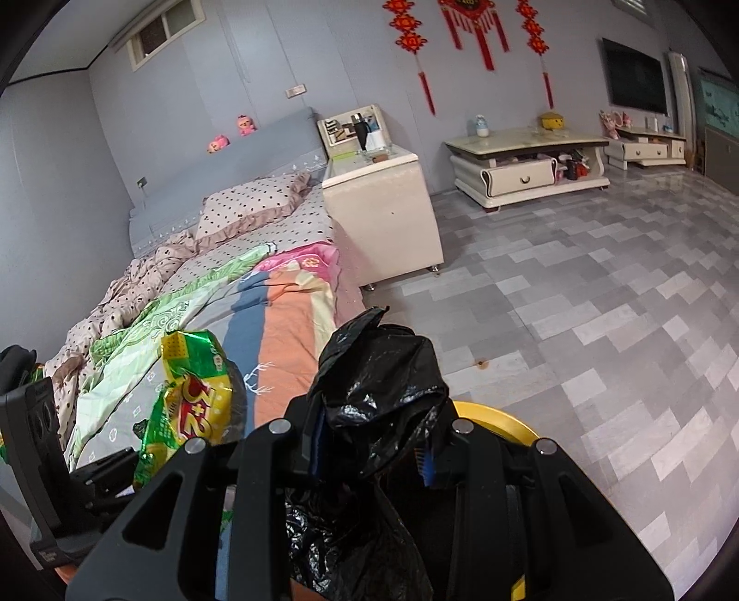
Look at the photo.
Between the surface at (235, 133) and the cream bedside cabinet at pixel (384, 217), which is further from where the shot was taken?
The surface at (235, 133)
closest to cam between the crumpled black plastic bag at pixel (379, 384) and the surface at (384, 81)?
The crumpled black plastic bag at pixel (379, 384)
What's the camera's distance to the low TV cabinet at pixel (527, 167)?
158 centimetres
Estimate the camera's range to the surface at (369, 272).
143 centimetres
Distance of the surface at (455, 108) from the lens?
190 centimetres
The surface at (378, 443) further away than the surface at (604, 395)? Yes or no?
No
